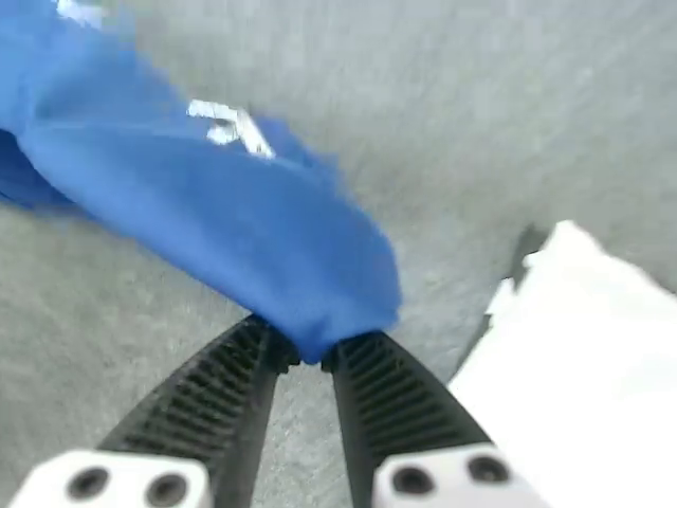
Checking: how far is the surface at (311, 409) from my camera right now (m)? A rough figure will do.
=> ~0.27 m
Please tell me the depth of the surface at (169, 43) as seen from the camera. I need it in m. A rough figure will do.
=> ~0.25 m
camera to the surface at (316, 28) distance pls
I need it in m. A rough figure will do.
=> ~0.25 m
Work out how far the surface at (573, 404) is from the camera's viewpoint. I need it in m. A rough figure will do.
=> ~0.26 m
